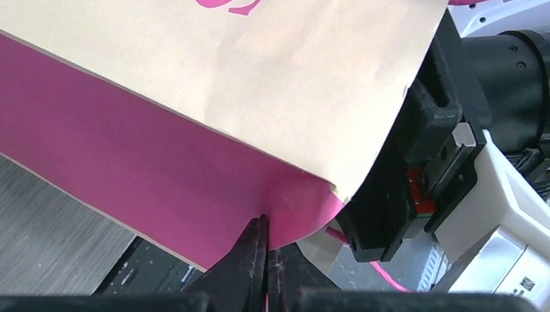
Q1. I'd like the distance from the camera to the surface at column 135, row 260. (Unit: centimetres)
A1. About 34.7 cm from the camera.

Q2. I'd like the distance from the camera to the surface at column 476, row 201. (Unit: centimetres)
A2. About 13.6 cm from the camera.

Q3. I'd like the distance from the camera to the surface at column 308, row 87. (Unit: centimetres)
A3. About 11.1 cm from the camera.

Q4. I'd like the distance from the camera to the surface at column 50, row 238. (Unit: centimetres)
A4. About 30.1 cm from the camera.

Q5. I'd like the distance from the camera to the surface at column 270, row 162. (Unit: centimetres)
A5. About 10.5 cm from the camera.

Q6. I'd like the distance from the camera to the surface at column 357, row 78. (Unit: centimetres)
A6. About 11.1 cm from the camera.

